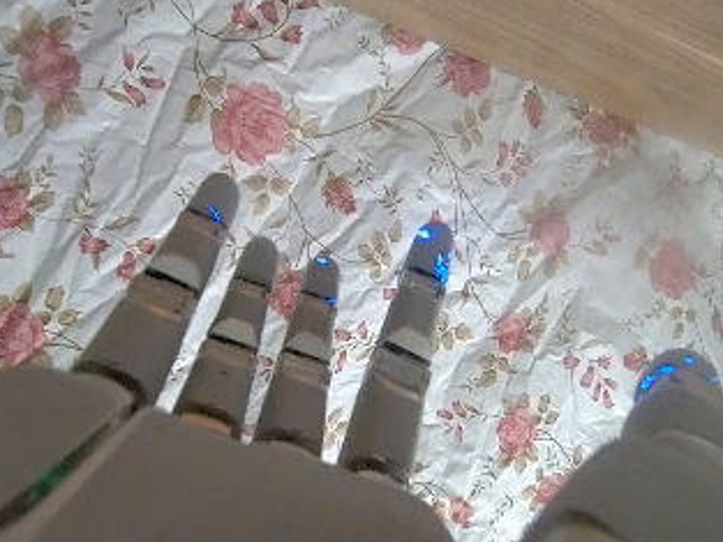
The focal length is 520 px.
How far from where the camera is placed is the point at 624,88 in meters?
0.642

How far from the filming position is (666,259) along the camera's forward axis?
0.699 meters

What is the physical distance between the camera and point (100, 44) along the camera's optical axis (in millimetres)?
511

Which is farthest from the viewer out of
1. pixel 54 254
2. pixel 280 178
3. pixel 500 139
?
pixel 500 139

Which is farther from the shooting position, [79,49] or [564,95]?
[564,95]

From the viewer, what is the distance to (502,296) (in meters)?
0.641

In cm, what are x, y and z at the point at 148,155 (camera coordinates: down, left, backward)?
(-10.5, 21.4, -52.4)

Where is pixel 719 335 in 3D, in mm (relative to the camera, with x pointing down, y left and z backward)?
(88, -507, -745)

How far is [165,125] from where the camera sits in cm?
52.9

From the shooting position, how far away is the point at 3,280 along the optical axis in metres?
0.485

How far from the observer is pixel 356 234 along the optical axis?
0.591 m

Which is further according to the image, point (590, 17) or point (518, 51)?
point (518, 51)

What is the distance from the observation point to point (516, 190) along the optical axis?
64.7cm

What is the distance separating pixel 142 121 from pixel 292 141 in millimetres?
152

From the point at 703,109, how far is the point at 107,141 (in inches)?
26.54

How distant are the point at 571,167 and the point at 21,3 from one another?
61.1 cm

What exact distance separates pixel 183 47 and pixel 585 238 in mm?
506

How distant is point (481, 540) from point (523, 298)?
0.285 meters

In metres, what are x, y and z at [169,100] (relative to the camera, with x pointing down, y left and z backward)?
(-0.156, 0.193, -0.531)

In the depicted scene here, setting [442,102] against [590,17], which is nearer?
[590,17]

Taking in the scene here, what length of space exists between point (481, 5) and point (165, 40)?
0.313 m

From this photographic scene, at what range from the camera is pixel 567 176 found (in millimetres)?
666

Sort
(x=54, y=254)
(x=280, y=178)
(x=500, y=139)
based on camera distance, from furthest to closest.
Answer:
1. (x=500, y=139)
2. (x=280, y=178)
3. (x=54, y=254)
